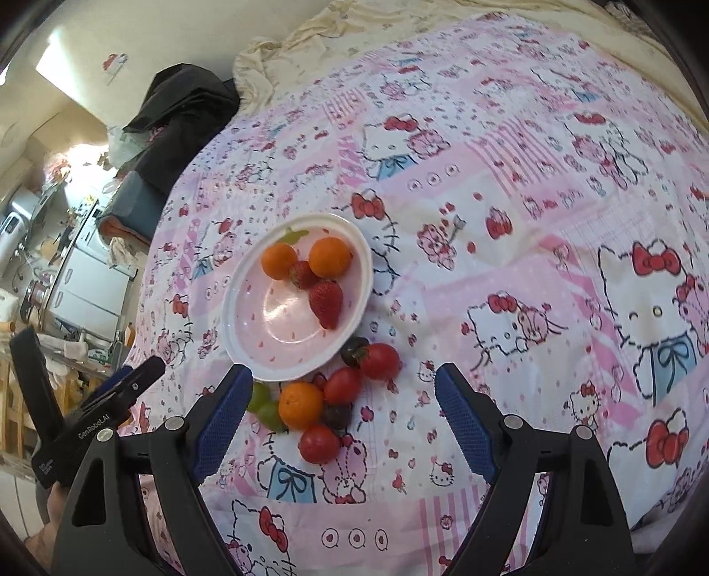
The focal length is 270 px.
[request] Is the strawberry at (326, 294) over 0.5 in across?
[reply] yes
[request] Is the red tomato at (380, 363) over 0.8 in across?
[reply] yes
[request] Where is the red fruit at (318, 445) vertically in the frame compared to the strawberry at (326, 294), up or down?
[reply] down
